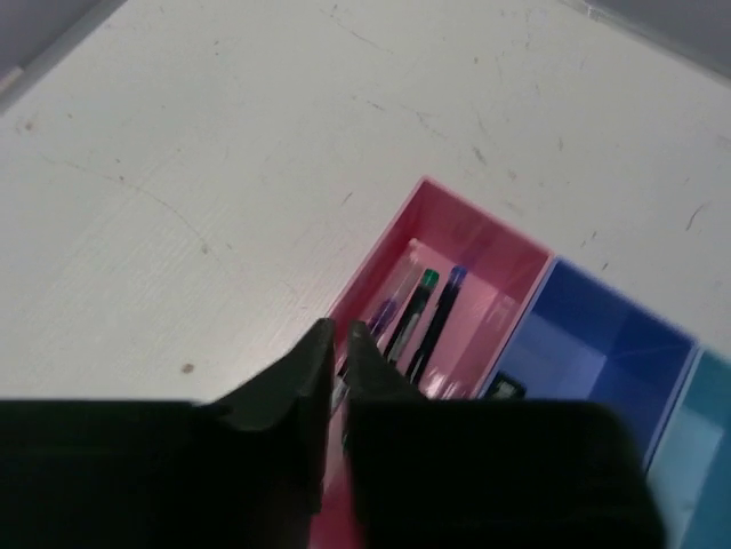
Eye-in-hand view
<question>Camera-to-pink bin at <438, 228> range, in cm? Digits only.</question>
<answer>25.6</answer>
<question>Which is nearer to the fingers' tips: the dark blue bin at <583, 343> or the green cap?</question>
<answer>green cap</answer>
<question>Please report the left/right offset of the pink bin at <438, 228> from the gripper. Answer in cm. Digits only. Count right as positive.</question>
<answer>+5.1</answer>
